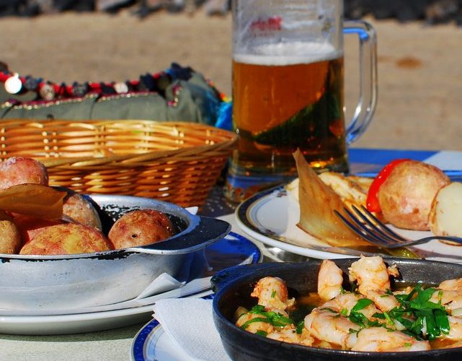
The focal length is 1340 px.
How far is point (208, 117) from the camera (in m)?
1.252
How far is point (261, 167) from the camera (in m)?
1.138
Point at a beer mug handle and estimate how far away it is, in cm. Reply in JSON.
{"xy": [365, 79], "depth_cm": 123.2}
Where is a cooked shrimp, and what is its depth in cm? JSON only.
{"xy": [384, 341], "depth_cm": 68.8}
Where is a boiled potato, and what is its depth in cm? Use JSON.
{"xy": [66, 240], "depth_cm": 82.1}
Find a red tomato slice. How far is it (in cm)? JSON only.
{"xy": [378, 184], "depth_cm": 102.8}
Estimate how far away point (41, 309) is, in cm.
81.0
